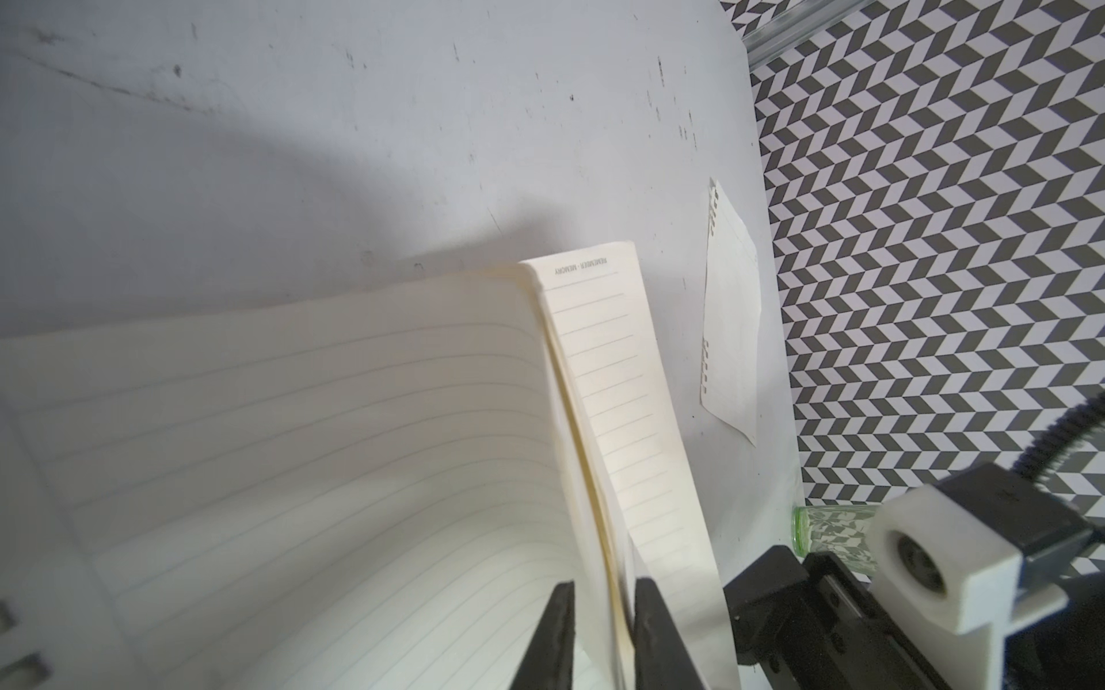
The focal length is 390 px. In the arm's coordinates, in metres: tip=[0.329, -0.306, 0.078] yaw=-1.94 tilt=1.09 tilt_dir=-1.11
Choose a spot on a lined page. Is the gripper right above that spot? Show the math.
Lined page: pixel (593, 283)
Going straight down, the gripper lands at: (439, 550)
Error right in the image: about 0.064 m
Error up in the image: about 0.108 m
Image right, in the arm's axes = (cos(yaw), sin(yaw)) = (cos(-1.94), sin(-1.94)) = (-0.361, -0.933)
Image up, in the arm's axes = (-sin(yaw), cos(yaw)) = (0.933, -0.361)
Move = error right * image right + error up * image up = 0.064 * (-0.361, -0.933) + 0.108 * (0.933, -0.361) = (0.078, -0.099) m
Target = tip + move = (0.329, -0.306) + (0.078, -0.099) = (0.407, -0.405) m
Length of the move = sqrt(0.078^2 + (-0.099)^2) = 0.126 m
Lined up (within 0.02 m)? 0.126 >= 0.02, so no
